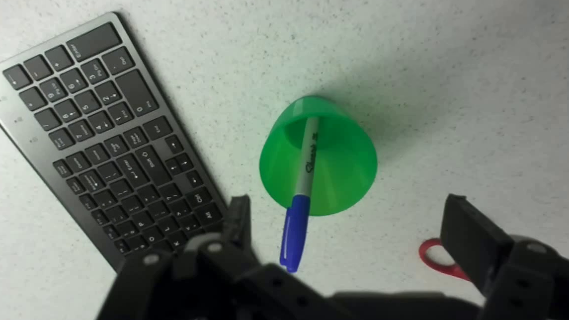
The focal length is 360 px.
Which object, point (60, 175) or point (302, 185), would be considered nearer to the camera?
point (302, 185)

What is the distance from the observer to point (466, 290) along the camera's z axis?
40.6cm

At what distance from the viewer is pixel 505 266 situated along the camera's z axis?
0.100m

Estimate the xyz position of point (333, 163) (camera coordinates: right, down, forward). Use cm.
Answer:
(3.7, 0.2, 27.7)

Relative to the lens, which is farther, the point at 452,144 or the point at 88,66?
the point at 452,144

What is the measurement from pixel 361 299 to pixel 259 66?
0.230 m

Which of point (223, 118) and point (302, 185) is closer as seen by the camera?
point (302, 185)

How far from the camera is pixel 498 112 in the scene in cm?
30.7

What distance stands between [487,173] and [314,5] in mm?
215

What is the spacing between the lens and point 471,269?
0.455 feet

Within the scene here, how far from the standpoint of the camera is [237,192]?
1.147ft

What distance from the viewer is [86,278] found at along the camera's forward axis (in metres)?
0.405

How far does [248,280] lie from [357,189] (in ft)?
0.577

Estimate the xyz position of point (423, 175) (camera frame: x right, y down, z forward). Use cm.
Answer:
(12.6, 1.4, 33.7)

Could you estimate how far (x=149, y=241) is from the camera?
0.363 metres

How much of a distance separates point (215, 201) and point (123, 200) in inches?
3.42

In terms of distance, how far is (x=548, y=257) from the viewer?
0.368 feet

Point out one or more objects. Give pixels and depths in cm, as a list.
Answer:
- pen (296, 227): 23.2 cm
